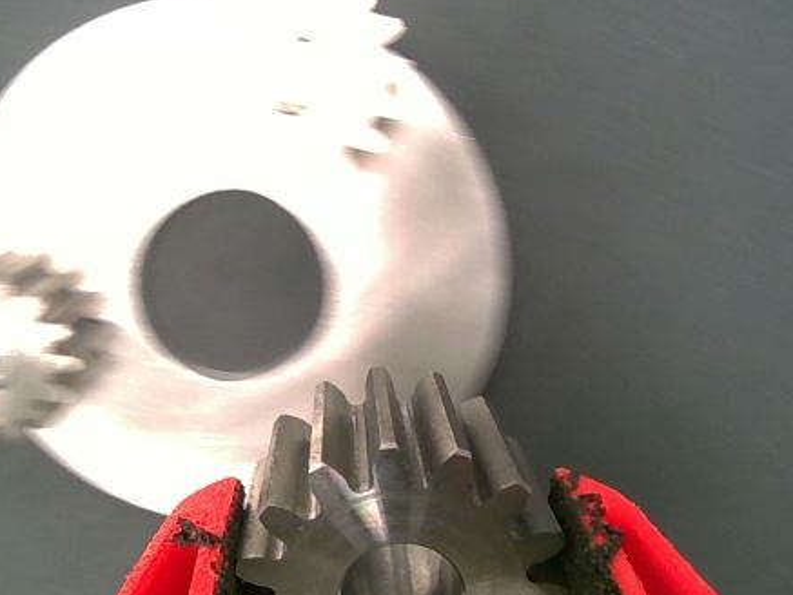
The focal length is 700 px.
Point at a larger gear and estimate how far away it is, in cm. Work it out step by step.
Pixel: (400, 526)
Edge pixels: (244, 546), (559, 546)
Apparent size = 559 - 244 = 315 px
True size ~ 3.7 cm
Distance = focal length * true size / apparent size = 700 * 3.7 / 315 = 8.2 cm
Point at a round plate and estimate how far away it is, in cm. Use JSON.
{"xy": [131, 120], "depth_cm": 16.5}
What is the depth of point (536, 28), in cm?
16.8
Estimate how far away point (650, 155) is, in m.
0.177
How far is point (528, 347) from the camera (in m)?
0.188
